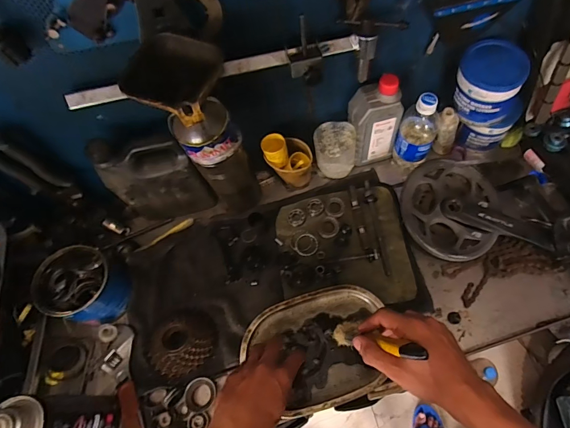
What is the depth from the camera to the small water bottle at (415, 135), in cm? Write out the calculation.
Edge pixels: (433, 92), (403, 167)
True span parallel to the image plane: about 14.0 cm
Span in the image = sqrt((433 - 403)^2 + (167 - 92)^2) = 81 px
Focal length: about 370 px
Distance = focal length * true span / span in the image = 370 * 14.0 / 81 = 64.0 cm
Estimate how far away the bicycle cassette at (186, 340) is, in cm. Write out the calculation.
Edge pixels: (151, 365), (213, 320)
True span parallel to the image plane: about 11.4 cm
Span in the image = sqrt((213 - 151)^2 + (365 - 320)^2) = 77 px
Distance = focal length * true span / span in the image = 370 * 11.4 / 77 = 54.8 cm
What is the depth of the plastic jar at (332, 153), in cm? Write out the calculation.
Edge pixels: (334, 121), (334, 179)
True span parallel to the image plane: about 10.3 cm
Span in the image = 179 - 121 = 58 px
Distance = focal length * true span / span in the image = 370 * 10.3 / 58 = 65.7 cm
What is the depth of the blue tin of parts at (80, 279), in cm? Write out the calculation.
Edge pixels: (30, 284), (131, 284)
True span parallel to the image plane: about 15.3 cm
Span in the image = 131 - 30 = 101 px
Distance = focal length * true span / span in the image = 370 * 15.3 / 101 = 56.0 cm
